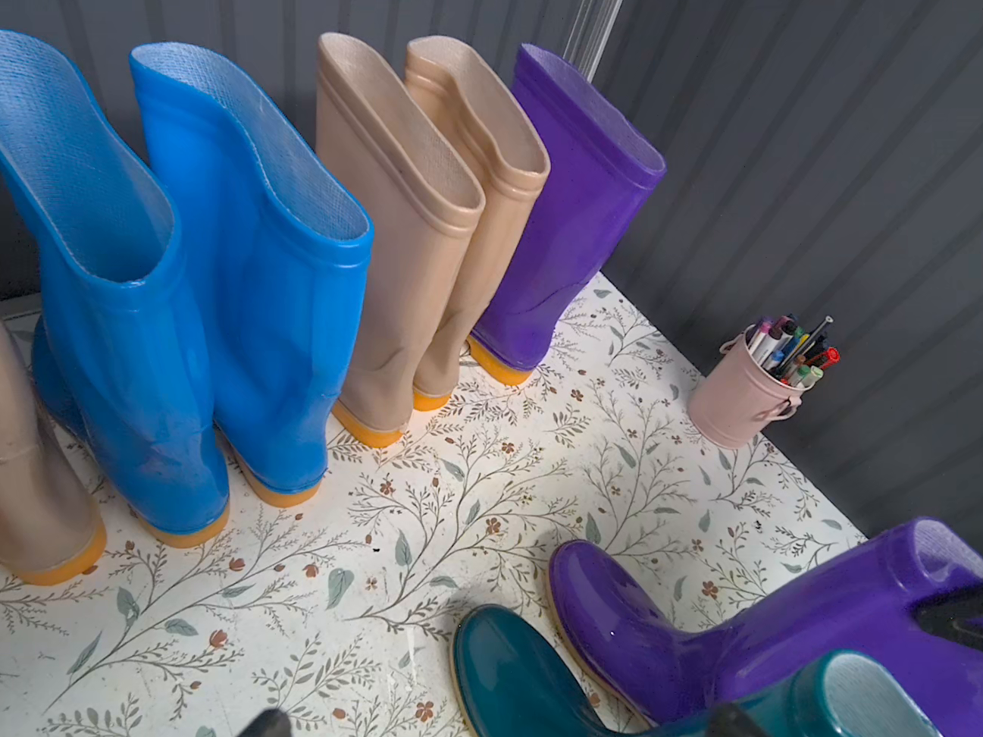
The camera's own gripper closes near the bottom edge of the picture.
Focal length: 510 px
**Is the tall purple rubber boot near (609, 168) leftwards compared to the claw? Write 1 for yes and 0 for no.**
0

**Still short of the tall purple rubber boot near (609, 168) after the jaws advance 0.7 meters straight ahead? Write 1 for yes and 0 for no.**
0

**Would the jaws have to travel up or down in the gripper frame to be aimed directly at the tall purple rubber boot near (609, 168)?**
up

